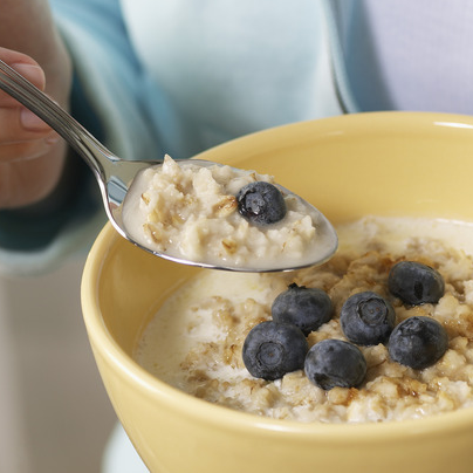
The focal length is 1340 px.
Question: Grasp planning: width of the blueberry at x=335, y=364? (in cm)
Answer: About 1.6 cm.

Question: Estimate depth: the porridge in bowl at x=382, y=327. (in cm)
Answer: I'd say 37.7 cm.

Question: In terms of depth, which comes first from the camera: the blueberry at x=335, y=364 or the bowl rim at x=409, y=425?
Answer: The bowl rim is closer to the camera.

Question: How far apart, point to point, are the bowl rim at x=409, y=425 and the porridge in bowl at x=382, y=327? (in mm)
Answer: Just about 68 mm.

